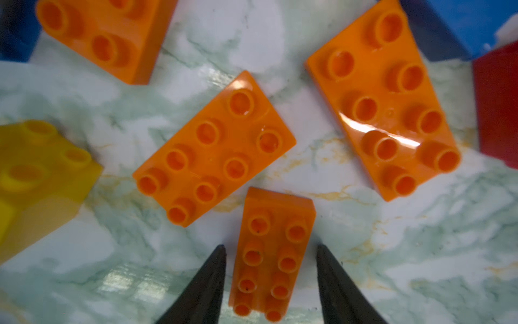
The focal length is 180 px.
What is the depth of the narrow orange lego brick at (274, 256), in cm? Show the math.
Actual size ≈ 3.0 cm
Edge pixels: (237, 249), (301, 262)
Size in pixels = √((301 − 237)² + (262 − 249)²) = 65 px
Depth = focal length × actual size / size in pixels = 180 × 3.0 / 65 = 8.3 cm
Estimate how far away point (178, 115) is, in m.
0.08
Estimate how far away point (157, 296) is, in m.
0.11
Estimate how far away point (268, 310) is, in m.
0.09
